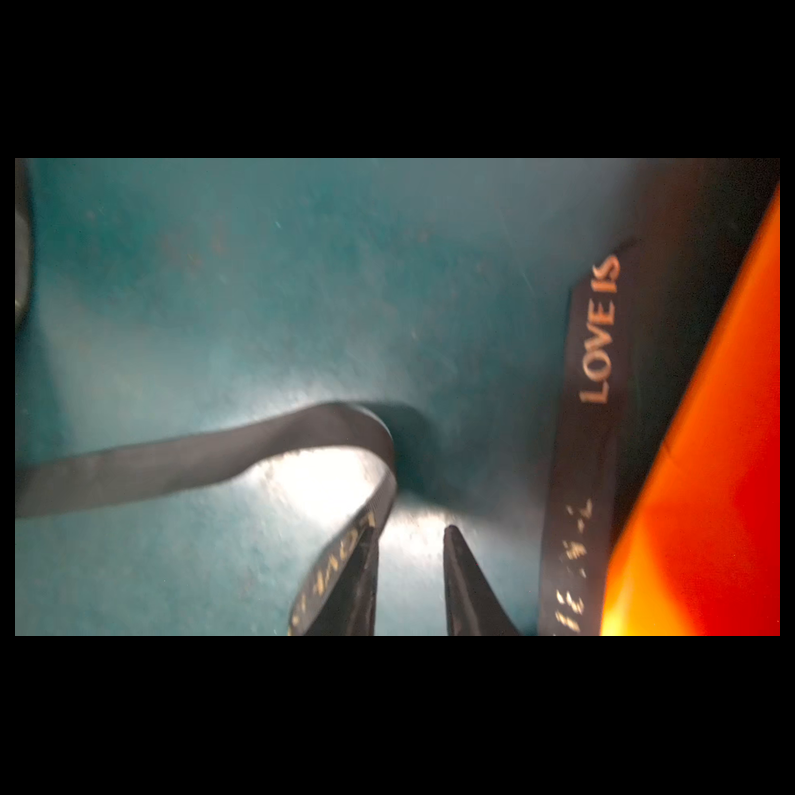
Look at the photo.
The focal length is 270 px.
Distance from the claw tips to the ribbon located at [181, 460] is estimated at 5 inches.
